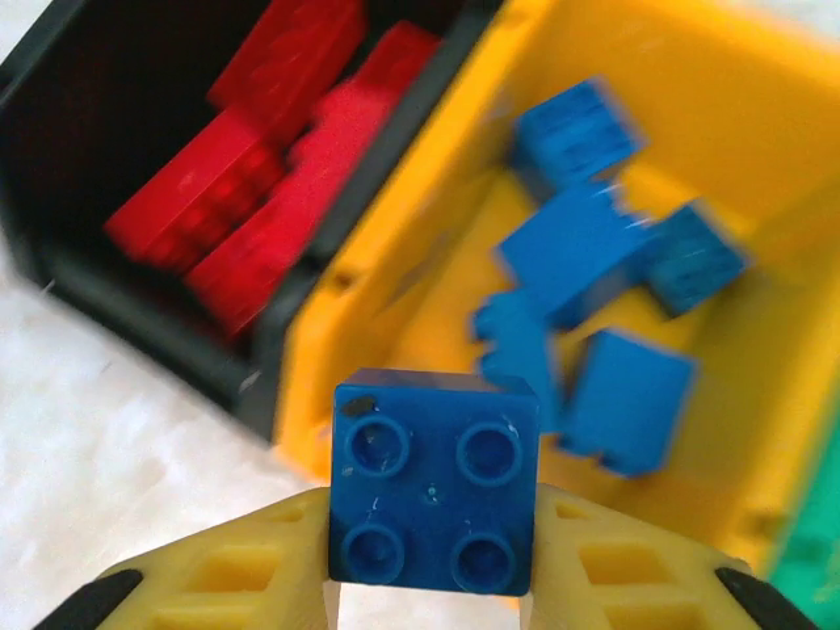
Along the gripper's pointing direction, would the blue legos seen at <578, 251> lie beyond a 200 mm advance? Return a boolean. false
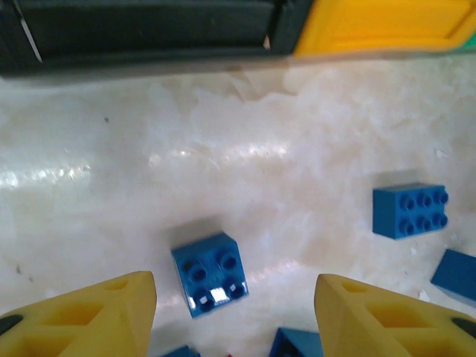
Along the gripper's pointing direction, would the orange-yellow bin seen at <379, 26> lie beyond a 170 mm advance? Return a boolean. false
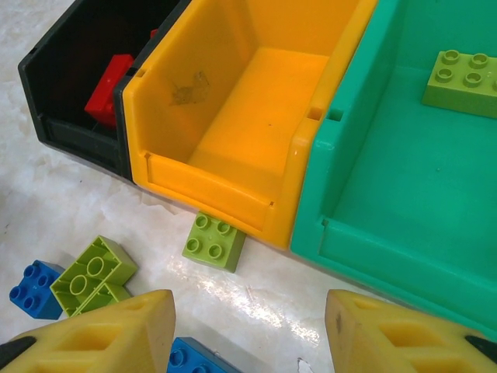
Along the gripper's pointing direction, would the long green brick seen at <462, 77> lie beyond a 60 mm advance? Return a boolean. true
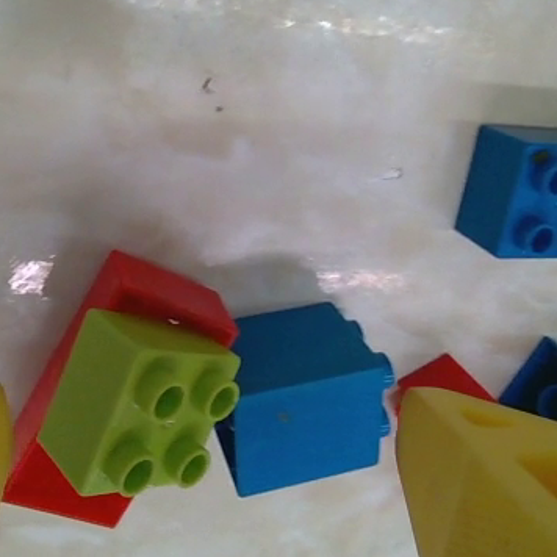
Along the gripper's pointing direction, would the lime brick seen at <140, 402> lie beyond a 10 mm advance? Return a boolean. true
